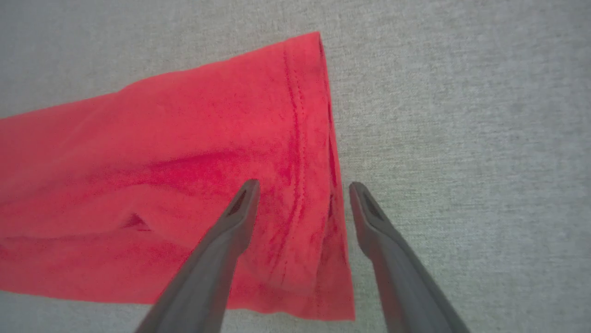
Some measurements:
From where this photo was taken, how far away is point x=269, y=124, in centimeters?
11.9 centimeters.
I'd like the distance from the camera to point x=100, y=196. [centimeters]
Roughly 14.2 centimeters.
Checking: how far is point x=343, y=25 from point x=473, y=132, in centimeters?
8.4 centimeters
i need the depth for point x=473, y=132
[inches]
4.1 inches, roughly.
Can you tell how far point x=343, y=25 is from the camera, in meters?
0.121 meters from the camera.
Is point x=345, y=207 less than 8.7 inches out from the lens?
yes
